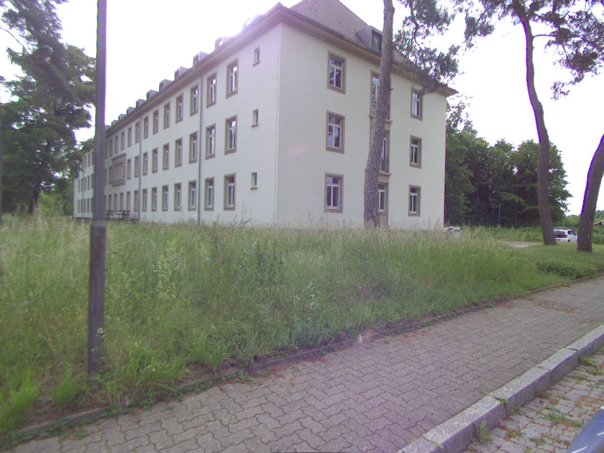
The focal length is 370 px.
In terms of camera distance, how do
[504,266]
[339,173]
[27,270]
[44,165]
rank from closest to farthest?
[27,270] → [504,266] → [339,173] → [44,165]

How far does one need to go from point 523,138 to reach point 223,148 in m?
63.6

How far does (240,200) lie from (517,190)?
64074mm

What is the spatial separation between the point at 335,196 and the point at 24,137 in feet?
115

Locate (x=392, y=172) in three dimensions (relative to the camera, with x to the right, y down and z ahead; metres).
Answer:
(6.34, -3.60, 25.86)

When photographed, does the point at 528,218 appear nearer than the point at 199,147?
No

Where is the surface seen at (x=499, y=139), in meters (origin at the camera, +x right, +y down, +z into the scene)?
(37.58, -15.90, 69.99)

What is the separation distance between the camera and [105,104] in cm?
292

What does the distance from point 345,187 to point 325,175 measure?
70.1 inches

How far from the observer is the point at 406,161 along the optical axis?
26.8m

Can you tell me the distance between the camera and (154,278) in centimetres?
452

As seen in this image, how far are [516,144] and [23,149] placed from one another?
7436 cm

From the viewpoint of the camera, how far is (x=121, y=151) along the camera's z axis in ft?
146

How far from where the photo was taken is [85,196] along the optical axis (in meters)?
61.9

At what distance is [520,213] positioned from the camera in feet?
224

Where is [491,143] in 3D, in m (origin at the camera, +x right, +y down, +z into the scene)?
(35.27, -14.89, 68.73)

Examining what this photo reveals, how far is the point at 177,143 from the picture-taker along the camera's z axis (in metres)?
31.2

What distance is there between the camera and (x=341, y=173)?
22.7 metres

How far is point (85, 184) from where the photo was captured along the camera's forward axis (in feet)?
204

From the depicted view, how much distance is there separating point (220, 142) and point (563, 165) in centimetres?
6106

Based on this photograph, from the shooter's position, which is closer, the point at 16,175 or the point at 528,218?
the point at 16,175

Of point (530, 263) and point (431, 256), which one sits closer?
point (431, 256)

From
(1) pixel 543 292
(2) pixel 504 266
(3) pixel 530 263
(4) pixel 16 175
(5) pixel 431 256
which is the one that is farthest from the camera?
(4) pixel 16 175
